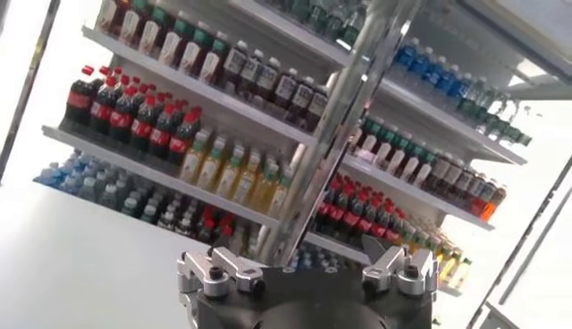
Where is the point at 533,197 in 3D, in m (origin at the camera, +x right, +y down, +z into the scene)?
(1.438, 0.161, 1.700)

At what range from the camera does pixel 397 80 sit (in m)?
1.220

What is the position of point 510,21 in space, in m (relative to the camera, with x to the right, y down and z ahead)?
(0.875, -0.573, 1.137)

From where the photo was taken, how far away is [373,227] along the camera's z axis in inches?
49.69

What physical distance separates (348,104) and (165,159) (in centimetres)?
69.2

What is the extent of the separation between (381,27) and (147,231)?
1.030 meters

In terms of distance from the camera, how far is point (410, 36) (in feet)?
4.659

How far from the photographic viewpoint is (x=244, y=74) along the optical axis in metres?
1.087

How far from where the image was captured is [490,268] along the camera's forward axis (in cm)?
171.8

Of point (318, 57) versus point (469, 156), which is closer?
point (318, 57)

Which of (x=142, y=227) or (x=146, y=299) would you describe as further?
(x=142, y=227)

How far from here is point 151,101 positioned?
1048mm

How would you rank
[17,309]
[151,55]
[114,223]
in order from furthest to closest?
1. [151,55]
2. [114,223]
3. [17,309]

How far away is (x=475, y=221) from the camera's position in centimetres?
136.9

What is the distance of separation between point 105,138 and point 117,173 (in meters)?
0.207

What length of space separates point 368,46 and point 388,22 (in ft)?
0.334

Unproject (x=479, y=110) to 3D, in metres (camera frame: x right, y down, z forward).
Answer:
(0.853, -0.259, 1.289)

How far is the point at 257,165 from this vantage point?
113.7 cm

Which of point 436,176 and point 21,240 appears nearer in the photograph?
point 21,240

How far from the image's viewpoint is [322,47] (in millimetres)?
1124

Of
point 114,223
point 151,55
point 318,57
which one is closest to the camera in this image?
point 114,223

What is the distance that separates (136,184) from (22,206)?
2.576ft

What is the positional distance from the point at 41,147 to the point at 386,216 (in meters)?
1.648
